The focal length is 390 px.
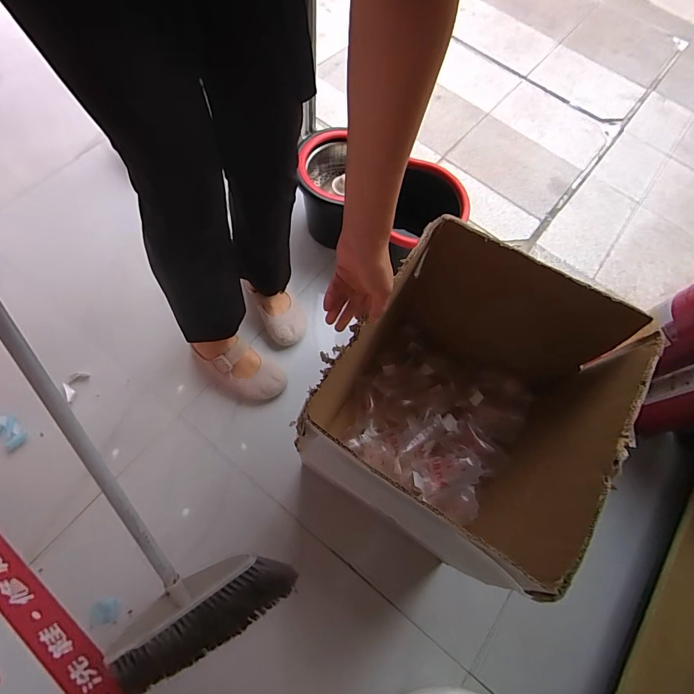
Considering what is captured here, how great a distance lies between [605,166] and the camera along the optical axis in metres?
1.27

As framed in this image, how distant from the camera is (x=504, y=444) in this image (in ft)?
2.61

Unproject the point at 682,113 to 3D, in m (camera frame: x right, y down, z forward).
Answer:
(1.188, -0.826, 1.375)

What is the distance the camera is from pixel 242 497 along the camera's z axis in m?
0.83

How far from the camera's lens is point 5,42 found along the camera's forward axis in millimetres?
1412

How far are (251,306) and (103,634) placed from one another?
2.355 feet

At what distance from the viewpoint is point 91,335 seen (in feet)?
3.11

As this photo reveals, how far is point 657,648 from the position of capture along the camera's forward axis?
2.432 feet

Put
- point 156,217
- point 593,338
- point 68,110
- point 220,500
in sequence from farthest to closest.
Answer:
point 68,110 > point 220,500 > point 593,338 > point 156,217

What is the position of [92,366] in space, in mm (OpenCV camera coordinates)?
(-599, 46, 912)

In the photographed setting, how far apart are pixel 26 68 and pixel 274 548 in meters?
1.90

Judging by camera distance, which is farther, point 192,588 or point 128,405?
point 128,405

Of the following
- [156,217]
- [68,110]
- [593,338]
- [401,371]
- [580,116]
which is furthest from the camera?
[68,110]

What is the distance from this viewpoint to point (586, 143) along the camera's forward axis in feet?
4.29

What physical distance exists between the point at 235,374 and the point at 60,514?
44.2cm

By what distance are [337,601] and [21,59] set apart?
6.815 feet

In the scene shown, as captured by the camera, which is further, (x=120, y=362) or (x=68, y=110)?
(x=68, y=110)

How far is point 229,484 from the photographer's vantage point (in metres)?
0.84

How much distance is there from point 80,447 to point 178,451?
426mm

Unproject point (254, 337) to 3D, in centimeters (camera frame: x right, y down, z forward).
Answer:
(-23.1, -2.5, 96.7)

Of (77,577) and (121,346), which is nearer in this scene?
(77,577)

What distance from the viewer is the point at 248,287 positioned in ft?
3.10

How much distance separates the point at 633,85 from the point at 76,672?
7.388ft
